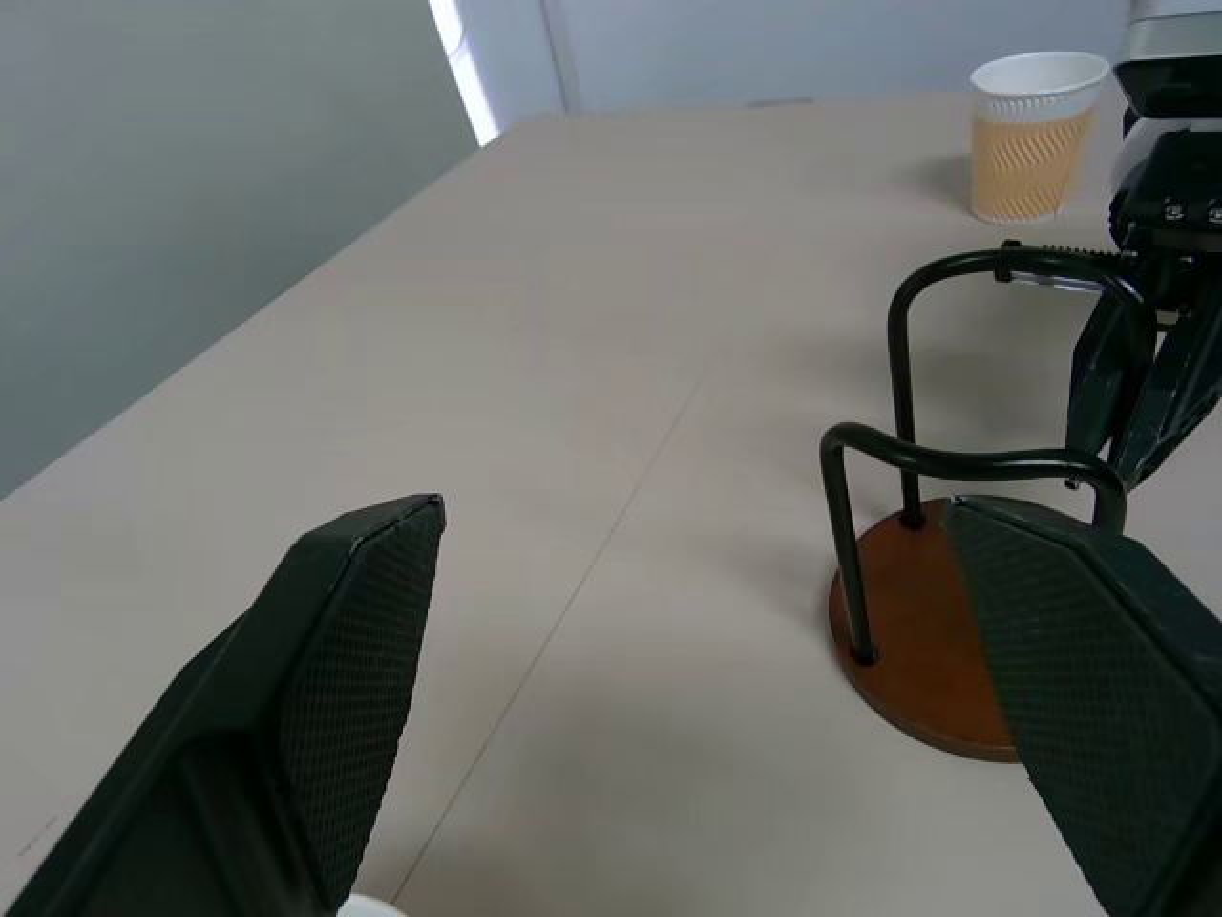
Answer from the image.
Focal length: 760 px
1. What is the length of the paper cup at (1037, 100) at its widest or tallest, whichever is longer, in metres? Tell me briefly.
From one end to the other, the paper cup at (1037, 100) is roughly 0.097 meters.
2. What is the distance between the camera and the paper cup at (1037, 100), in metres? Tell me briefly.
The camera is separated from the paper cup at (1037, 100) by 0.400 meters.
